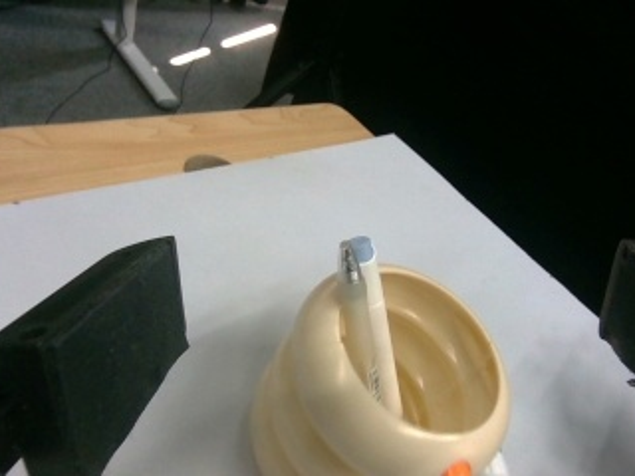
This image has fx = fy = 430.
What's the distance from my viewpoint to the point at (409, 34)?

~98.6 centimetres

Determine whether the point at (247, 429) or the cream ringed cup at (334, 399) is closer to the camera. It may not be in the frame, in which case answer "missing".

the cream ringed cup at (334, 399)

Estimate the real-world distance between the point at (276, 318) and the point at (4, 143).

~23.9 centimetres

